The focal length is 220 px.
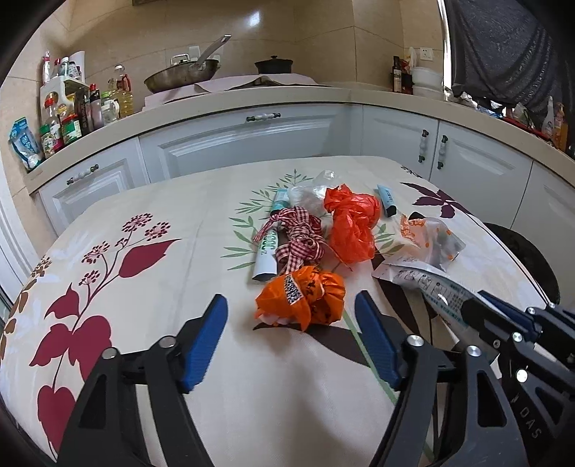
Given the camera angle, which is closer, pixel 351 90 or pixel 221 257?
pixel 221 257

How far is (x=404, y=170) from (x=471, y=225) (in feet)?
0.68

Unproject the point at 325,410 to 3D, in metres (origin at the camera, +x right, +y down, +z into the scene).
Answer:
(0.020, 0.097, 0.098)

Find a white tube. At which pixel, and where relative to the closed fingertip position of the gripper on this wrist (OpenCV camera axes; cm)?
[268,252], offset (-2.0, -2.5, 6.3)

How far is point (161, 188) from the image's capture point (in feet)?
1.28

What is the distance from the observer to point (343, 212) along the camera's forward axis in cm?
18.7

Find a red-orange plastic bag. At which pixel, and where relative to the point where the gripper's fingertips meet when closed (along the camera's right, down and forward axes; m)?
(350, 223), offset (0.049, -0.049, 0.043)

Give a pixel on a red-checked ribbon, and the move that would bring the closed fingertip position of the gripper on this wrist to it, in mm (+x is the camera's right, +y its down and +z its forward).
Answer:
(300,239), offset (9, -36, 64)

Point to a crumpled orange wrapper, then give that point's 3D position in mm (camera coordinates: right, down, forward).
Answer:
(302, 296), at (7, 33, 127)

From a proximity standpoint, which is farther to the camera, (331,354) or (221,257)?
(221,257)

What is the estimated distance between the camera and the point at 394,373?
6.2 centimetres

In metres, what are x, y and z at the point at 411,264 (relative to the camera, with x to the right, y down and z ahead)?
(0.093, 0.018, 0.151)

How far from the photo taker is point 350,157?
459mm

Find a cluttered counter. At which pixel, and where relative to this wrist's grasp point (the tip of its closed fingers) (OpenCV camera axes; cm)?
(252, 97), offset (-12.0, -48.1, 44.1)

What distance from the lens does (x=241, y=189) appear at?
0.34 meters

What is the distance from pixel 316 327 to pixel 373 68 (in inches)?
47.21

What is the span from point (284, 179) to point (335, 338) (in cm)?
28.7

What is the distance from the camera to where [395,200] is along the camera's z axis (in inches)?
11.47

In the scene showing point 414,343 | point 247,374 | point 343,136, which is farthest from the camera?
point 343,136

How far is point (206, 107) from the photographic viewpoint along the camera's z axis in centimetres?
51.8

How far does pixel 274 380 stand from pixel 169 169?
0.65m

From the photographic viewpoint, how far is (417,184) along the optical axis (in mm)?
339

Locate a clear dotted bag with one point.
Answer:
[428, 237]
